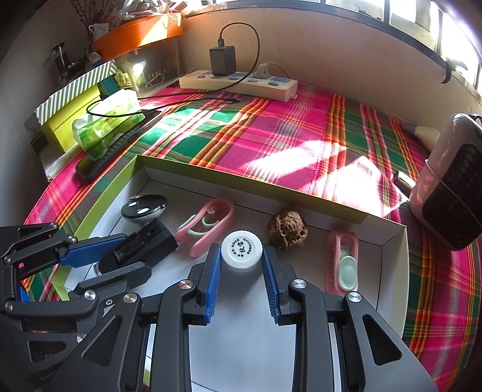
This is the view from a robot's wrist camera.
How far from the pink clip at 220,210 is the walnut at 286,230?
Straight line: 5.1 centimeters.
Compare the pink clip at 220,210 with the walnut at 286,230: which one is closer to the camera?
Closer: the walnut
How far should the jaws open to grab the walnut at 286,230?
2.7 centimeters or so.
